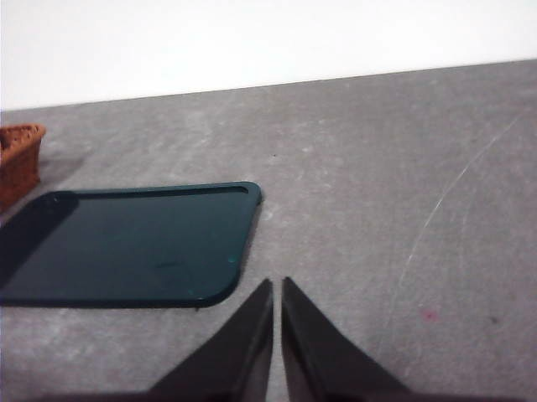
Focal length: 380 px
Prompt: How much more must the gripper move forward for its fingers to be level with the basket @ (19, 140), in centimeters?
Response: approximately 33.4 cm

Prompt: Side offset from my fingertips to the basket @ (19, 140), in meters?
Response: left 0.298 m

